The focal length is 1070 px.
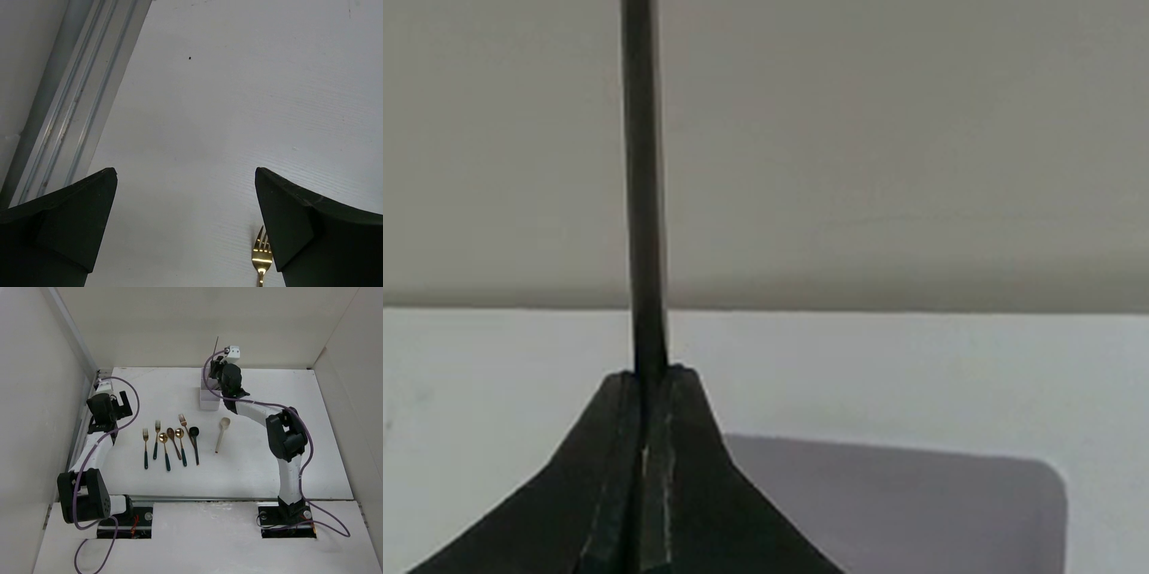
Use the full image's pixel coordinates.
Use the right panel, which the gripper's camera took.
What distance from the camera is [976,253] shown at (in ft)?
1.316

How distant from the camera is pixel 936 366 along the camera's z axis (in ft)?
1.315

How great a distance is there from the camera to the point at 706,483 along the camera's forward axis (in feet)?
0.332

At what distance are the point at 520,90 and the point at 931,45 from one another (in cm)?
14.3

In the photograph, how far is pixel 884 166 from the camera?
14.64 inches

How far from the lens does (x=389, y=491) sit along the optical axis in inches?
16.69

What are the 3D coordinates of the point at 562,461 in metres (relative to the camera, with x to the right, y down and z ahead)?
(-0.021, 0.018, 0.108)

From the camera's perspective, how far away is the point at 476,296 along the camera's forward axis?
0.479 m

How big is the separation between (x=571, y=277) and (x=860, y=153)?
0.150 meters

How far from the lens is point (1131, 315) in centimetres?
39.6

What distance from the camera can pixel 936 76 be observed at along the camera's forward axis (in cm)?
33.5

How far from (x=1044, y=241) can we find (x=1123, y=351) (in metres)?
0.047

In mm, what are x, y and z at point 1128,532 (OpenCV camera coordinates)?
(113, 77, 346)

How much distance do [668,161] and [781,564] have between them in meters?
0.313

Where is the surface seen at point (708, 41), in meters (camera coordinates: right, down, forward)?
(-0.018, -0.078, 0.337)

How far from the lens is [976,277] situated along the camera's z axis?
41.2 cm

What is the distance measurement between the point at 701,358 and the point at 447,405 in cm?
11.2

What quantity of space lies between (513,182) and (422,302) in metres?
0.112
